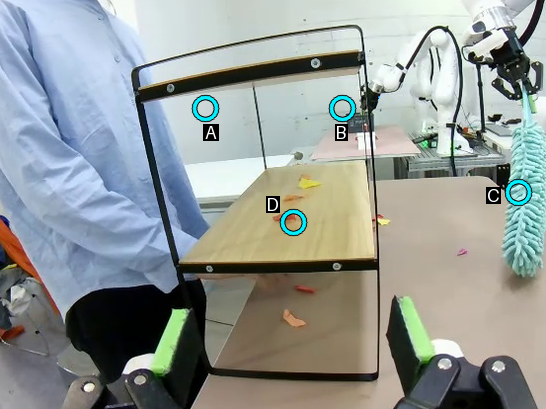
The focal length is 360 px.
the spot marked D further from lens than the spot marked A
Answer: No.
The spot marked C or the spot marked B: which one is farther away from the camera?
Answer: spot marked B
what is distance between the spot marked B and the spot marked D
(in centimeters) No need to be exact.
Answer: 311
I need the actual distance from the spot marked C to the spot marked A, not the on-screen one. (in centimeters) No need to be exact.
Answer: 245
